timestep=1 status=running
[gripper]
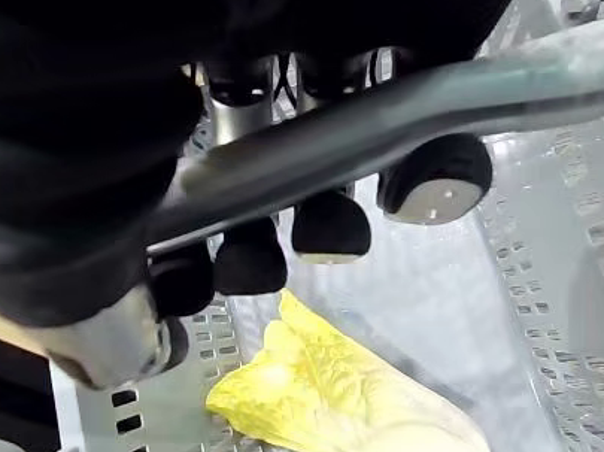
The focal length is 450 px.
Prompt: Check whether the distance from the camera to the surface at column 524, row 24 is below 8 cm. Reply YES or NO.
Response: NO

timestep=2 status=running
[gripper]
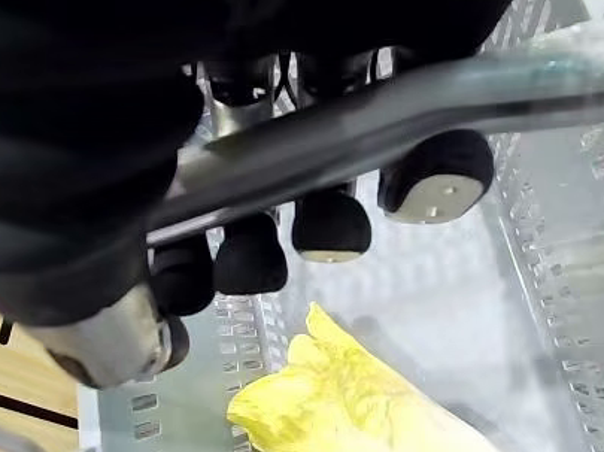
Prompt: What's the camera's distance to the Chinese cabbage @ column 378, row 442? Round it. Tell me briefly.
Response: About 27 cm from the camera.

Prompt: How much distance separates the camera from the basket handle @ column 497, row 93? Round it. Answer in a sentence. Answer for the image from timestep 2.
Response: The basket handle @ column 497, row 93 sits about 8 cm away.

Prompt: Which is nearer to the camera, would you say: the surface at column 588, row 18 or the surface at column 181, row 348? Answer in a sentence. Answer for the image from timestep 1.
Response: The surface at column 181, row 348 is nearer the lens.

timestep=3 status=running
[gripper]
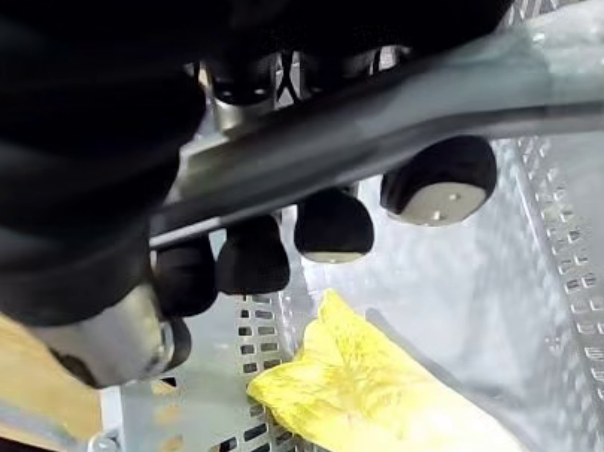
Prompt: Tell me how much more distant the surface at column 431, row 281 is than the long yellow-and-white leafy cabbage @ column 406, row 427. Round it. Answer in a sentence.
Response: The surface at column 431, row 281 is 5 cm farther back.

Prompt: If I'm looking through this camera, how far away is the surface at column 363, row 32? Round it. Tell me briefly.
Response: Approximately 7 cm.

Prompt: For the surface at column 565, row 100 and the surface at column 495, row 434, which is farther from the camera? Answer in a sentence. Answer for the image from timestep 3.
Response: The more distant is the surface at column 495, row 434.

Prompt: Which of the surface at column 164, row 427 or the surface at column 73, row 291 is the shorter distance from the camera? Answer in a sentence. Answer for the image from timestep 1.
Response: Pretty sure it's the surface at column 73, row 291.

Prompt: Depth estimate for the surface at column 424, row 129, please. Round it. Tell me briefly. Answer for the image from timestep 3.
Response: 8 cm or so.

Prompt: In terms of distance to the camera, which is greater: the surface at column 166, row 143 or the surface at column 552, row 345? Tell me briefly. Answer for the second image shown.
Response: The surface at column 552, row 345.

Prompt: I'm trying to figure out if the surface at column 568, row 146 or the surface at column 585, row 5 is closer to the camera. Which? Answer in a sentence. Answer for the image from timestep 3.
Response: The closer one is the surface at column 585, row 5.

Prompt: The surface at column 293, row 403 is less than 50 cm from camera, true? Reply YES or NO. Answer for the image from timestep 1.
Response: YES

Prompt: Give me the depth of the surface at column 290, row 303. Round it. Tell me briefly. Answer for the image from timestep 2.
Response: Roughly 38 cm from the viewpoint.

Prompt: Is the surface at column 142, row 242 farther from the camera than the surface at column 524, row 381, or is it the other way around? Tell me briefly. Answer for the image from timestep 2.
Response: Looks like the surface at column 524, row 381.

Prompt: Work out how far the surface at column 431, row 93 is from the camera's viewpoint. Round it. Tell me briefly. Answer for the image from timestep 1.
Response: 8 cm or so.

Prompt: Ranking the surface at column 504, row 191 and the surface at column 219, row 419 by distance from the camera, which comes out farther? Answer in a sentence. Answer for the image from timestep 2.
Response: My answer is the surface at column 504, row 191.

